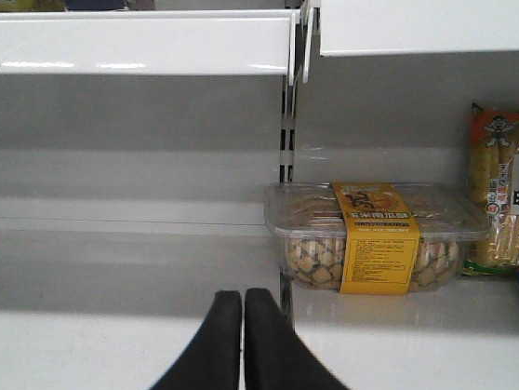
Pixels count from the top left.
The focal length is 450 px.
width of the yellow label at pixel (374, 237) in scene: 7 cm
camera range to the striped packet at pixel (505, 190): 52 cm
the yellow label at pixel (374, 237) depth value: 47 cm
